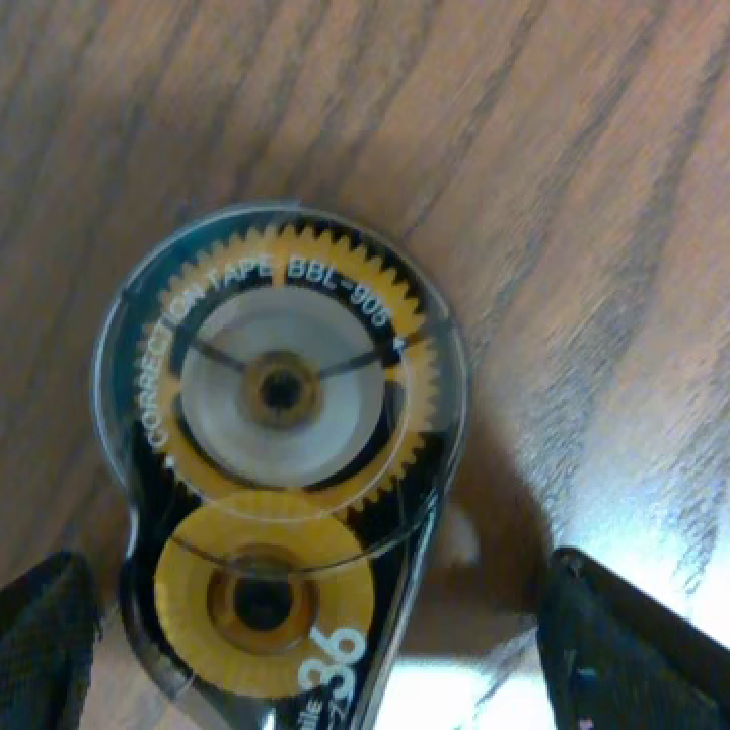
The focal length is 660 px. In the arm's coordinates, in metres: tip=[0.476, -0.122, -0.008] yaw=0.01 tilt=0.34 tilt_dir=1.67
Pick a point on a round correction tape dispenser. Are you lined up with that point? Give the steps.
Round correction tape dispenser: pixel (282, 378)
Spot straight below the gripper: (312, 603)
Error right in the image ≈ -0.004 m
Error up in the image ≈ 0.033 m
Image right, in the arm's axes = (cos(yaw), sin(yaw)) = (cos(0.01), sin(0.01)) = (1.000, 0.010)
Image up, in the arm's axes = (-sin(yaw), cos(yaw)) = (-0.010, 1.000)
Move = error right × image right + error up × image up = -0.004 × (1.000, 0.010) + 0.033 × (-0.010, 1.000) = (-0.004, 0.033) m
New position = tip + move = (0.476, -0.122) + (-0.004, 0.033) = (0.472, -0.089) m
Distance to move = √((-0.004)² + 0.033²) = 0.033 m
Lined up (within 0.02 m)? 0.033 ≥ 0.02, so no
